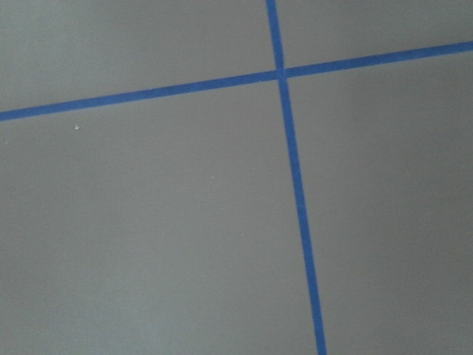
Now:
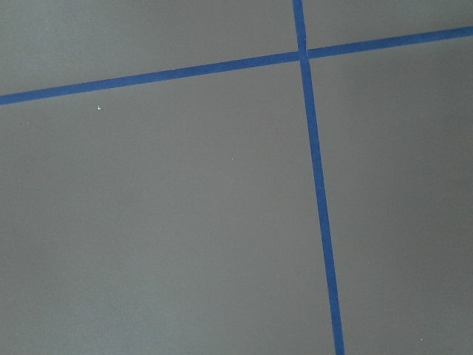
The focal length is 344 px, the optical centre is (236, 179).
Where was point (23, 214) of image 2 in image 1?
[5, 234]
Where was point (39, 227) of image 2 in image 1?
[21, 246]
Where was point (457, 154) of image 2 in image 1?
[436, 173]
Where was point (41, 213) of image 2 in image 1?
[22, 232]
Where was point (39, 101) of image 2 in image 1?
[17, 122]
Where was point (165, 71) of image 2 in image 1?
[142, 90]
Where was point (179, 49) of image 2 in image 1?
[155, 68]
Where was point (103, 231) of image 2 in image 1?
[84, 250]
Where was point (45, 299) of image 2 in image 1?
[29, 316]
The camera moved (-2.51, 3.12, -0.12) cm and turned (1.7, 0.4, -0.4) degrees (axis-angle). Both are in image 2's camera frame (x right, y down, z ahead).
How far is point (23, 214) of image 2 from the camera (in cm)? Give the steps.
In image 1: (5, 234)
Lens distortion: small
Without the rotation = (5, 234) rotated by (-1.7, -0.4, 0.4) degrees = (0, 243)
Parallax in y = 243 - 214 = 29 px
Pixels from centre = 243 - 179 = 64 px
Depth = (focal length × move down - pixels from centre × move ahead) / parallax = (344 × 3.12 - 64 × (-0.12)) / 29 = (1073.28 - (-7.68)) / 29 = 1080.96 / 29 = 37.3 cm
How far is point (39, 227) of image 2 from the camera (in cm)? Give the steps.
In image 1: (21, 246)
Lens distortion: small
Without the rotation = (21, 246) rotated by (-1.7, -0.4, 0.4) degrees = (16, 255)
Parallax in y = 255 - 227 = 28 px
Pixels from centre = 255 - 179 = 76 px
Depth = (focal length × move down - pixels from centre × move ahead) / parallax = (344 × 3.12 - 76 × (-0.12)) / 28 = (1073.28 - (-9.12)) / 28 = 1082.4 / 28 = 38.7 cm
